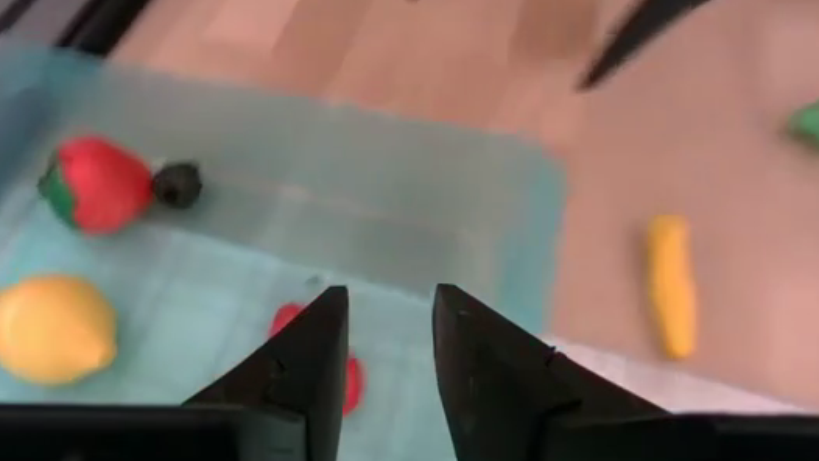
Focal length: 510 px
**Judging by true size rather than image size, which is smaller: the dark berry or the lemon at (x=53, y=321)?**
The dark berry.

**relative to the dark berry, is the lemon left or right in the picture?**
Left.

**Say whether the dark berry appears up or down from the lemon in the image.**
Up.

